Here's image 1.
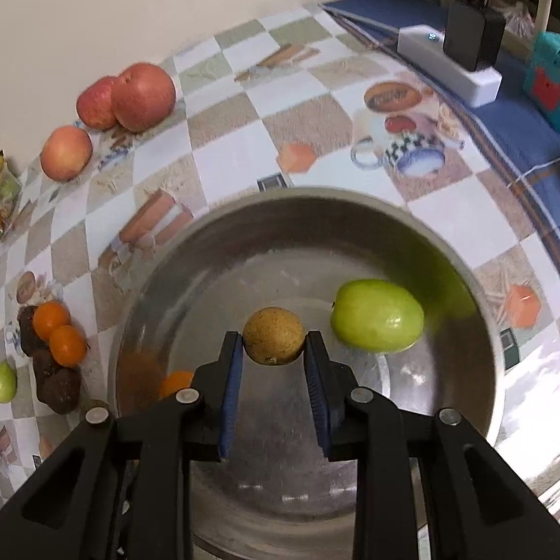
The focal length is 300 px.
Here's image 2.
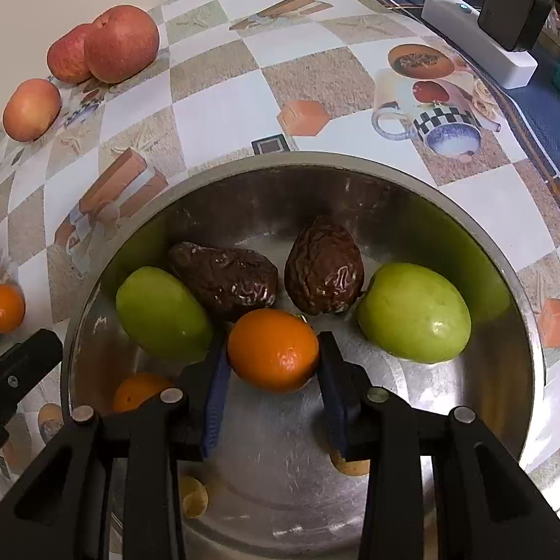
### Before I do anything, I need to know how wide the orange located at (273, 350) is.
About 1.3in

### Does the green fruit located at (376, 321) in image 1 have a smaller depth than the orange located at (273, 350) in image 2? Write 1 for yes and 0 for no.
0

